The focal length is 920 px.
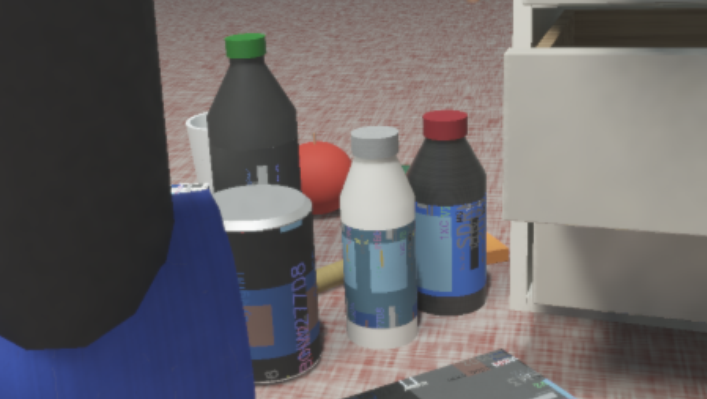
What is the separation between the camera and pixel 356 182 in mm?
587

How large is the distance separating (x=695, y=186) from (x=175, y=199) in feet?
0.91

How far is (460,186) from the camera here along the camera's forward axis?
0.62 m

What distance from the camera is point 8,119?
22.1cm

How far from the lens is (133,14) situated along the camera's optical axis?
0.23 metres

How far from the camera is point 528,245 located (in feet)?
2.12

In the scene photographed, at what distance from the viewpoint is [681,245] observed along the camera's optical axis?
598 mm

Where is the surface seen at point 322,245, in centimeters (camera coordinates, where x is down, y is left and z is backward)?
(3.9, 2.7, -78.5)

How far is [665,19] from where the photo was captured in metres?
0.66

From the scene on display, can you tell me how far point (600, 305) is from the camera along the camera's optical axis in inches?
24.74

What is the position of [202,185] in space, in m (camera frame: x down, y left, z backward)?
(-0.011, 0.112, -0.676)

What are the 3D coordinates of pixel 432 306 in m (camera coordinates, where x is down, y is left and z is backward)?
(0.075, -0.054, -0.657)

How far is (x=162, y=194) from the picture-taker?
10.62 inches
